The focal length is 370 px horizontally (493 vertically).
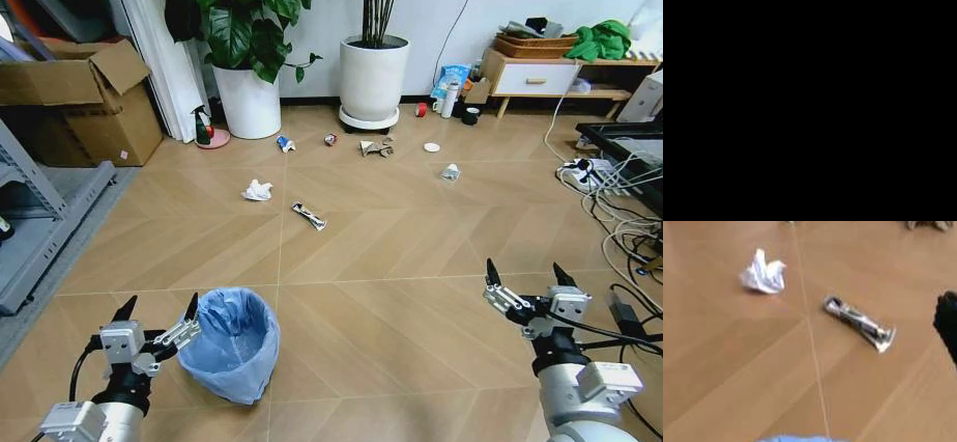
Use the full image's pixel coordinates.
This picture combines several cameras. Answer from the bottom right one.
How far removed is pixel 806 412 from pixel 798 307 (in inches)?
12.82

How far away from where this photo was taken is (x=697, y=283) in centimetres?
110.0

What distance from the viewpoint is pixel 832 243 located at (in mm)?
1350

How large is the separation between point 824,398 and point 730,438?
21.5 centimetres

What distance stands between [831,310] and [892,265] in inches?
13.31

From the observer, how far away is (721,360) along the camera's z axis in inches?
34.22

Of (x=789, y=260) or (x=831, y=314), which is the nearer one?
(x=831, y=314)

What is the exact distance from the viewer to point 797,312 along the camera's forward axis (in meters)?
1.029

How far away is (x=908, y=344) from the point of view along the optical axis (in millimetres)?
969

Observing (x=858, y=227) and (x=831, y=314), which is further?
(x=858, y=227)

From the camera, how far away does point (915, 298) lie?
3.698 feet

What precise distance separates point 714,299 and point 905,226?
83.2cm

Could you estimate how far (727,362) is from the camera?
867 mm

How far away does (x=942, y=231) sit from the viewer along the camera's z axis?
147.5 centimetres

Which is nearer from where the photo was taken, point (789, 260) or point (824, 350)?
point (824, 350)

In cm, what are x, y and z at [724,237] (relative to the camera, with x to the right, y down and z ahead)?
(-32.5, -26.8, 134.2)

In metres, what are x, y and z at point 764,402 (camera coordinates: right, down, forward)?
(-0.098, 0.113, 0.791)
